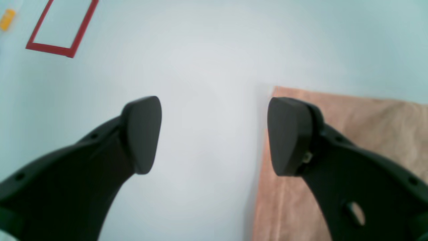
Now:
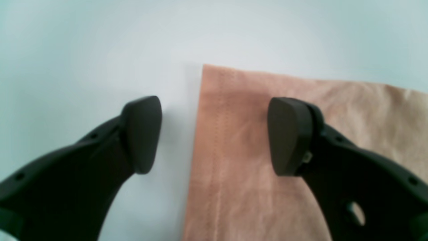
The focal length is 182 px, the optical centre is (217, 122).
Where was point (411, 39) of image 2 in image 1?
out of view
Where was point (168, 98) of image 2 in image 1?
[252, 105]
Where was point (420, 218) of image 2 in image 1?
on the gripper
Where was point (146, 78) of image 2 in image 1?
[236, 88]
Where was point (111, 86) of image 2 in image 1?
[210, 94]
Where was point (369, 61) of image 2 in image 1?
out of view
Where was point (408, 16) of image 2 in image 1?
out of view
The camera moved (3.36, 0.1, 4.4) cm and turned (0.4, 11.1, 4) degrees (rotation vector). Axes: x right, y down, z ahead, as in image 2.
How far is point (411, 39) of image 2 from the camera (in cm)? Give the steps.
Match in image 1: out of view, so can't triangulate
Depth by eye ≈ 13.2 cm
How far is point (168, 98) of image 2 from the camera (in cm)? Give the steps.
Match in image 1: (252, 105)
Lens distortion: small
With the camera's turn undone = (252, 105) rotated by (-0.4, -11.1, -4) degrees = (215, 105)
Shift in x = 215 - 168 = 47 px
Pixels from centre = 215 - 217 = -2 px
Depth = (focal length · move right - pixels from centre · move ahead) / shift = (182 · 3.36 - (-2) · 4.4) / 47 = (611.52 - (-8.8)) / 47 = 620.32 / 47 = 13.2 cm
